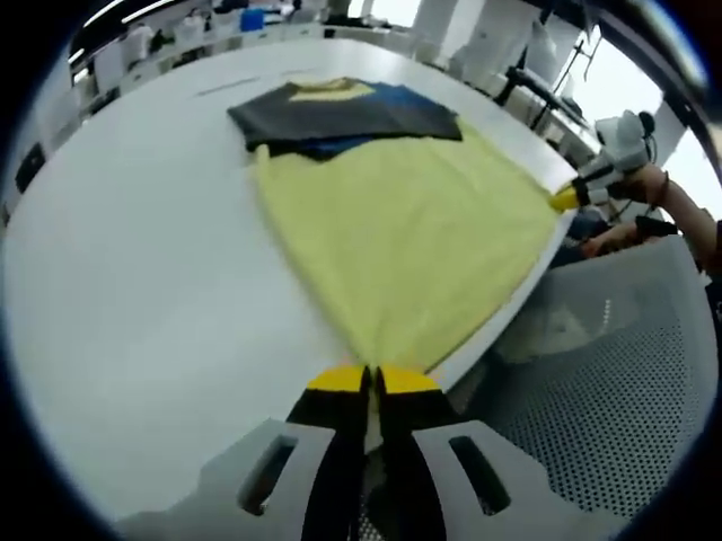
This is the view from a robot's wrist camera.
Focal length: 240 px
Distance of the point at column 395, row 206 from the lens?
19.4 cm
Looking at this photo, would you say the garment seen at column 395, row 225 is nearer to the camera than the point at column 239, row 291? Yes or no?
no
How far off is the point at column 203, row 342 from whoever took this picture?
11.3 cm
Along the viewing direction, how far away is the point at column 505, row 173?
27.9 cm
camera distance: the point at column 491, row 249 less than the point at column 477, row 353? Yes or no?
no
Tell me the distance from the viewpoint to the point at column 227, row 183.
17.6 cm
